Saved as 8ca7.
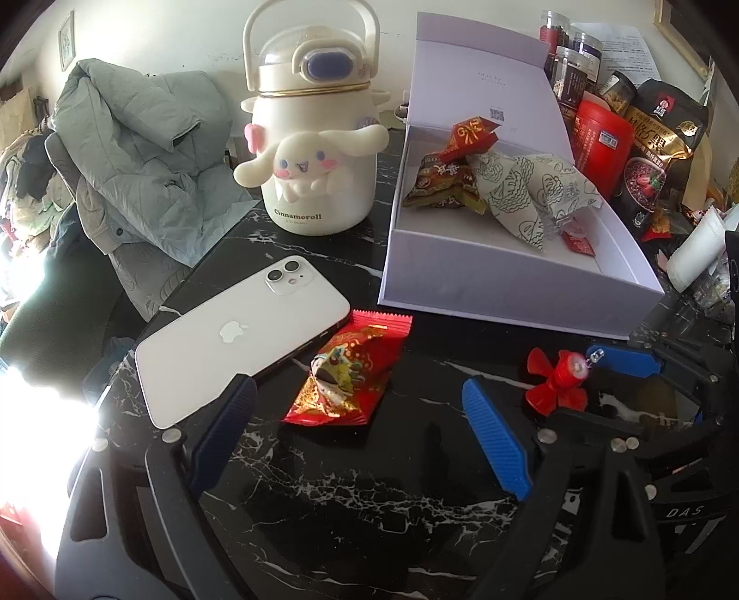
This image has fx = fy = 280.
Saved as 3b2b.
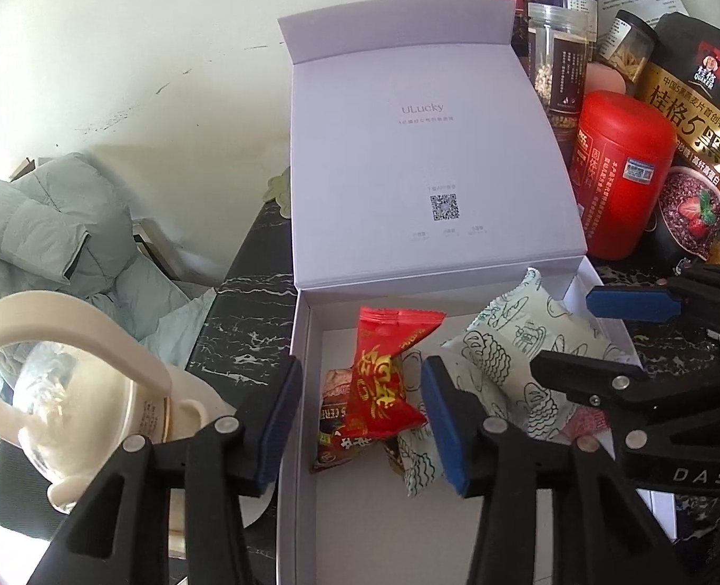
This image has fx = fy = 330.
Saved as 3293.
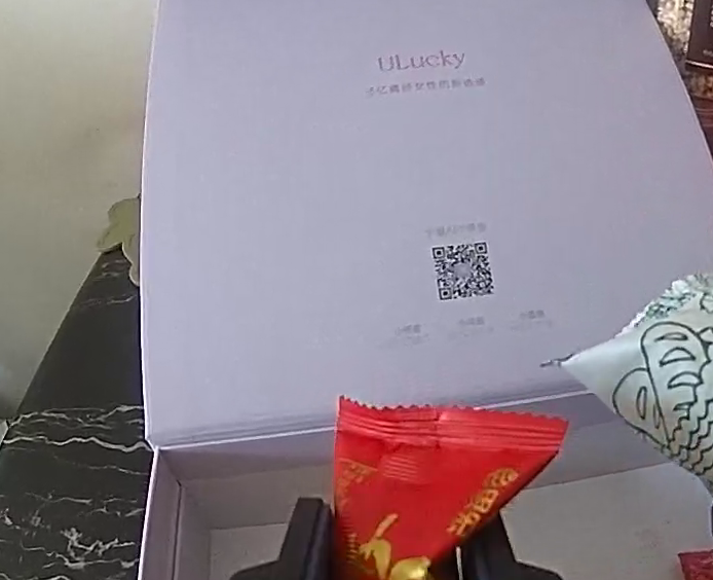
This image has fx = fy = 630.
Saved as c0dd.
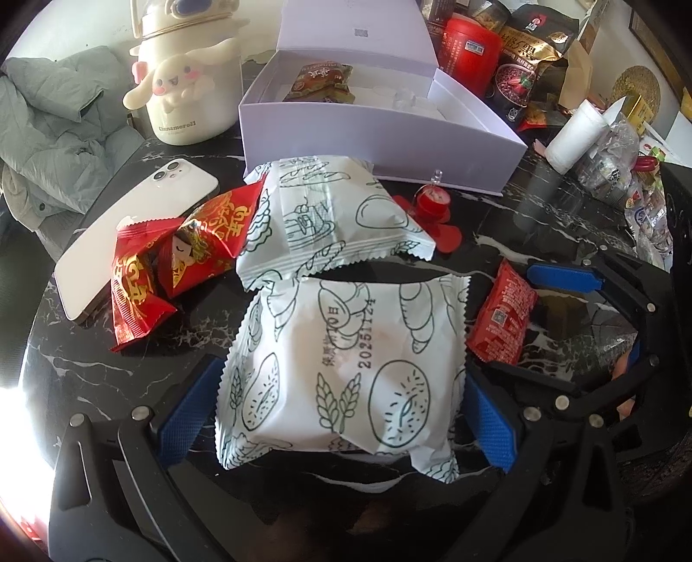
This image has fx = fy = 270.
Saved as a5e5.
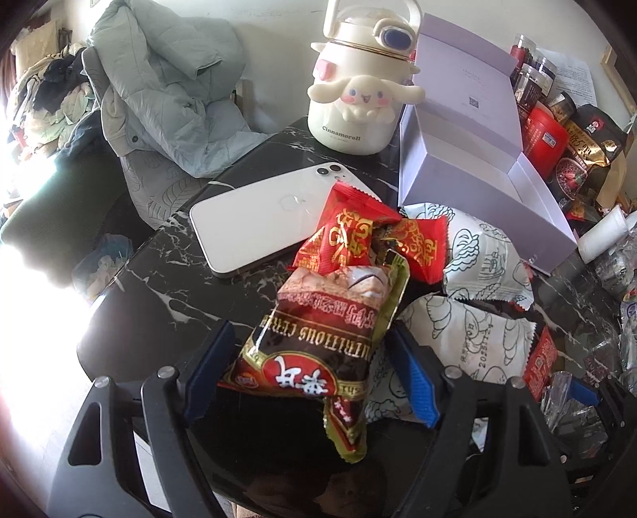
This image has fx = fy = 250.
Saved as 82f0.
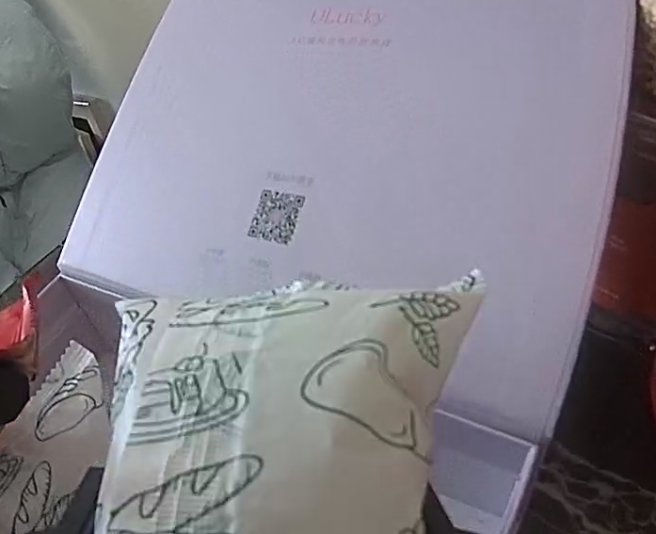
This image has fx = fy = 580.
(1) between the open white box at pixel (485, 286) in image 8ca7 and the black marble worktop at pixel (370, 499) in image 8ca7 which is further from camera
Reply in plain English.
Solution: It would be the open white box.
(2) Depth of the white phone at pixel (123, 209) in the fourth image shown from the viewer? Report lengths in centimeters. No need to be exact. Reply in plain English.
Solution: That's 15 cm.
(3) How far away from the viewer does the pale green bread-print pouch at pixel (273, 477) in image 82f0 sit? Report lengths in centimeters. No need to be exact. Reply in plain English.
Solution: I'd say 8 cm.
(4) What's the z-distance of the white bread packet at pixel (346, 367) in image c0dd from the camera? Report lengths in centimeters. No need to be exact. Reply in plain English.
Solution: Approximately 8 cm.
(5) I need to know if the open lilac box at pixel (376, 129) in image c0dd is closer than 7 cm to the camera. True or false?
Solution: false
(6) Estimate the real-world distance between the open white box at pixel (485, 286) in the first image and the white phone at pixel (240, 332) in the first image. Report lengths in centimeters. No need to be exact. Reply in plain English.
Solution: Close to 15 cm.
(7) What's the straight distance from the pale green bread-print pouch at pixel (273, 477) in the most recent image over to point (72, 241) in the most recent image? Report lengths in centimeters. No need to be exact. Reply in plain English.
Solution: Straight line: 21 cm.
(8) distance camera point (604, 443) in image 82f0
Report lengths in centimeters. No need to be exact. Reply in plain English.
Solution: The depth is 21 cm.
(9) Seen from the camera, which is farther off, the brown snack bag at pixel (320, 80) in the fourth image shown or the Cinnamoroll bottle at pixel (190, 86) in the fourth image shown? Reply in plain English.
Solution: the brown snack bag
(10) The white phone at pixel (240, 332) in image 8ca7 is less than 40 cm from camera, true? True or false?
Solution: true
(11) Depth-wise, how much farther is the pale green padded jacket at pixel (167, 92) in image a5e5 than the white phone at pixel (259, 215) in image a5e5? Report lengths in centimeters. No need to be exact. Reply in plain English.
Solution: The pale green padded jacket at pixel (167, 92) in image a5e5 is 26 cm farther back.
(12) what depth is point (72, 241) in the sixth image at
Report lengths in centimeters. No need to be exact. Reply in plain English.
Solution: Around 26 cm.
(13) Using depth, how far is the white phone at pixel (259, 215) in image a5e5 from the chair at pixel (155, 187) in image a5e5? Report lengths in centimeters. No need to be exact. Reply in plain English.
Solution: Best guess: 54 cm.
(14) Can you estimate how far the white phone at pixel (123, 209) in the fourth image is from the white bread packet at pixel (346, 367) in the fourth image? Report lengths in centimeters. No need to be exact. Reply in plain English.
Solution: The distance is about 19 cm.
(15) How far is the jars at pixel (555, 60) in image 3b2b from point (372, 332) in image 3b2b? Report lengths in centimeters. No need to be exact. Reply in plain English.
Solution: That's roughly 27 cm.
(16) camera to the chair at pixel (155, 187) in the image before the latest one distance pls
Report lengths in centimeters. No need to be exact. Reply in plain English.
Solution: 53 cm or so.
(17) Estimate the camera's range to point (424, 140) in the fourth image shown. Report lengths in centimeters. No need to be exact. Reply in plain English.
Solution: I'd estimate 16 cm.
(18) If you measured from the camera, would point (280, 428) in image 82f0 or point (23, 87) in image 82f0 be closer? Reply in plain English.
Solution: That would be point (280, 428) in image 82f0.
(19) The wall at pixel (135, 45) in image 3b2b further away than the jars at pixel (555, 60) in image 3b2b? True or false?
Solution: true
